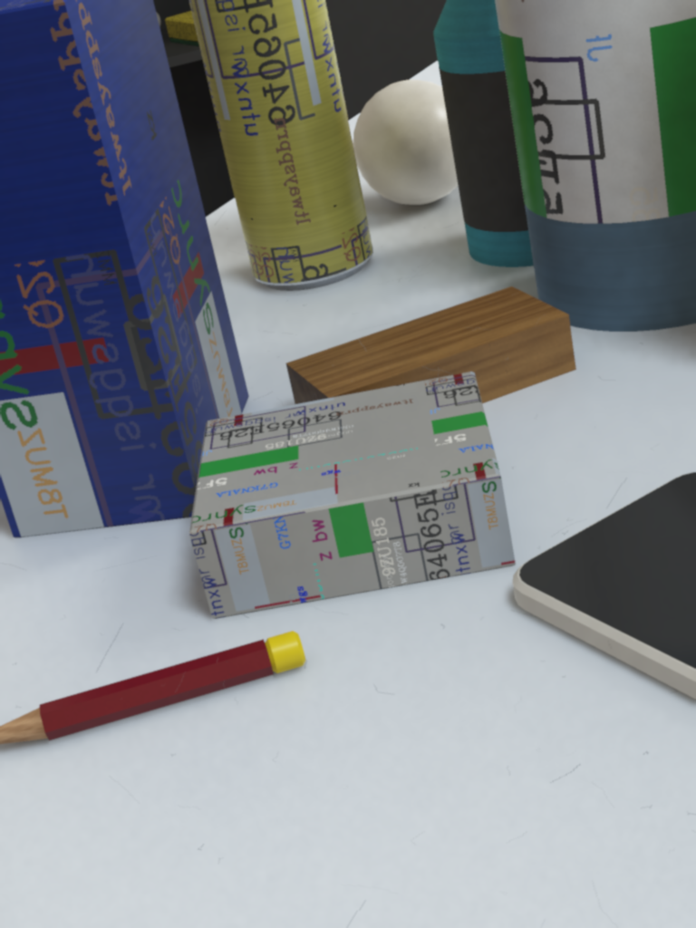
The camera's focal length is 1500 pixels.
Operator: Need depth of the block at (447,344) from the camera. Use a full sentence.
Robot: Measured from the camera, the block at (447,344) is 49.1 cm away.
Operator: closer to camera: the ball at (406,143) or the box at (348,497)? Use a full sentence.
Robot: In the depth comparison of the ball at (406,143) and the box at (348,497), the closer one is the box.
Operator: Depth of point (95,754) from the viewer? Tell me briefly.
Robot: The camera depth at point (95,754) is 35.8 cm.
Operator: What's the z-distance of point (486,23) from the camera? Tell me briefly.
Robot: The depth of point (486,23) is 56.3 cm.
